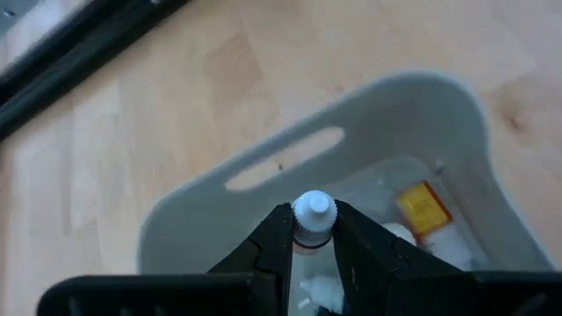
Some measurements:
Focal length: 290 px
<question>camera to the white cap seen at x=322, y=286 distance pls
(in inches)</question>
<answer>5.8 in</answer>
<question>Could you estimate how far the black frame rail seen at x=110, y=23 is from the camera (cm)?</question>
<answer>26.8 cm</answer>
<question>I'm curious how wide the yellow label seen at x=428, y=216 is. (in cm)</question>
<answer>1.6 cm</answer>
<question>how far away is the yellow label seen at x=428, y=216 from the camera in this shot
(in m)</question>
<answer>0.129 m</answer>
